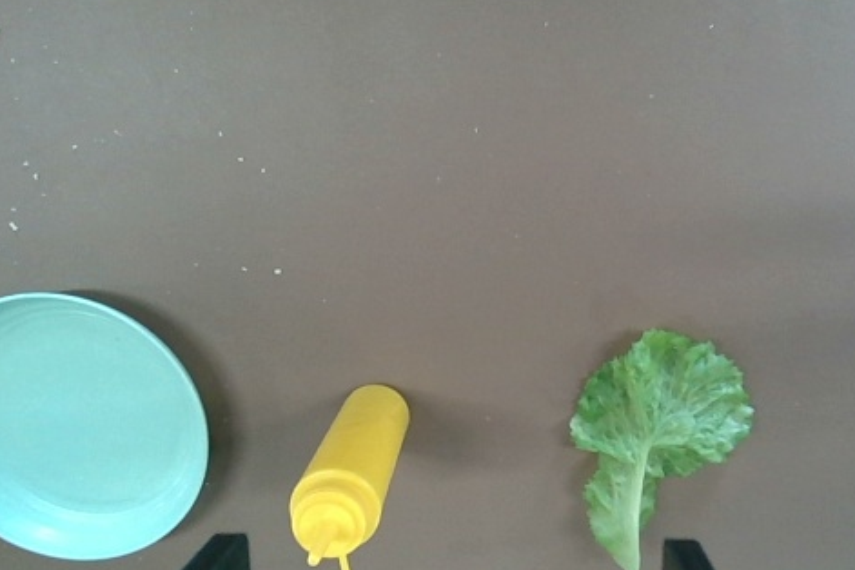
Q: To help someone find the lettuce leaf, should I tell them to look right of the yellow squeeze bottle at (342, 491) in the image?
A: yes
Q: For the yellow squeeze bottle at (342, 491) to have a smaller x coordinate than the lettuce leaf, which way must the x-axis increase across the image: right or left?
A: right
